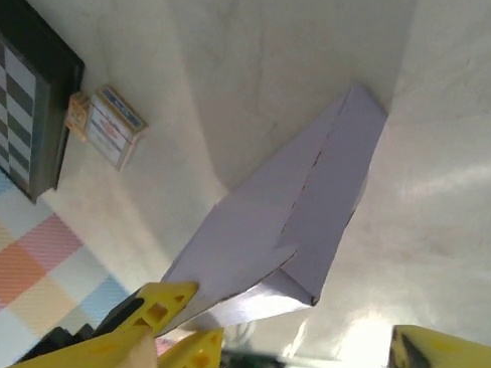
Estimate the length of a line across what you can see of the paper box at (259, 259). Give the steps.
Actual size ≈ 13.4 cm
Endpoints: (183, 325), (369, 165)
Apparent size = √((369 - 183)² + (325 - 165)²) = 245 px
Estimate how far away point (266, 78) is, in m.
0.276
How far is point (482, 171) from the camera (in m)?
0.227
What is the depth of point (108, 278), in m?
0.843
